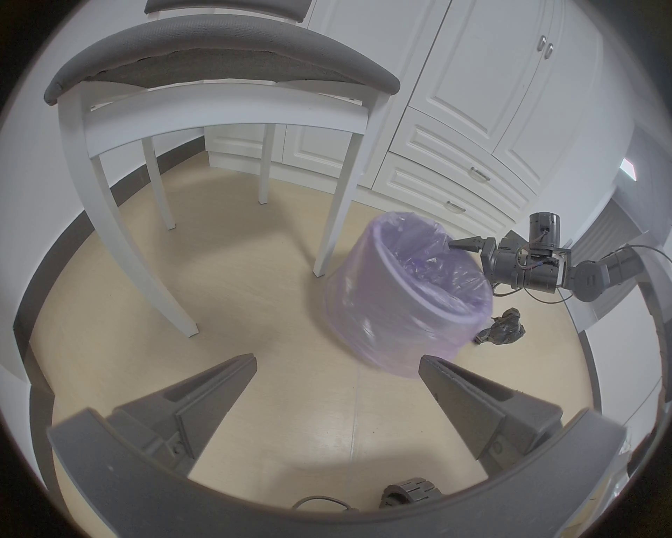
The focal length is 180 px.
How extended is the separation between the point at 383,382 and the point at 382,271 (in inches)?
10.76

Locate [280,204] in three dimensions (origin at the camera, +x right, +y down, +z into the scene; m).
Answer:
(-0.207, -0.245, 0.647)

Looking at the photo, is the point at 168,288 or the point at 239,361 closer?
the point at 239,361

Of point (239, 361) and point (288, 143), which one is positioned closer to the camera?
point (239, 361)

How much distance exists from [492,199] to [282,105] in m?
0.945

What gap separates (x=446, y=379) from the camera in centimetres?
6.2

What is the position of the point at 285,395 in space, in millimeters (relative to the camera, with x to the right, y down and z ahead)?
(-92, 235, 289)

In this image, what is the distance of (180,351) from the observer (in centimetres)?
27.2

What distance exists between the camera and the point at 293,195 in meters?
0.704

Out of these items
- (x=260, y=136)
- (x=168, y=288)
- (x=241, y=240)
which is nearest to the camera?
(x=168, y=288)

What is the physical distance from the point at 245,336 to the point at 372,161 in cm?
73.0

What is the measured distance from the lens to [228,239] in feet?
1.574

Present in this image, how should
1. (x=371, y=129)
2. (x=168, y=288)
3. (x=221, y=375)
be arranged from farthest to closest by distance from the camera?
(x=168, y=288), (x=371, y=129), (x=221, y=375)

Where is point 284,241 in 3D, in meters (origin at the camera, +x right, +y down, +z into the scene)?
(-0.152, -0.086, 0.532)

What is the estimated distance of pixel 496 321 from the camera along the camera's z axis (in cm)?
41.0

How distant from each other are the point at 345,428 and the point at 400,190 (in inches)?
32.68

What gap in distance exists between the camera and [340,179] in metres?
0.291

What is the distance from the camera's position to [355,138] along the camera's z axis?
0.763 feet

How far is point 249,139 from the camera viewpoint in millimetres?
614

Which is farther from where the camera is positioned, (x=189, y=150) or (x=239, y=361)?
(x=189, y=150)

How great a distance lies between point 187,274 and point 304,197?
1.724ft

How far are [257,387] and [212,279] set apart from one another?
0.891 ft

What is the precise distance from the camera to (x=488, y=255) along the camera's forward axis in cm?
23.2
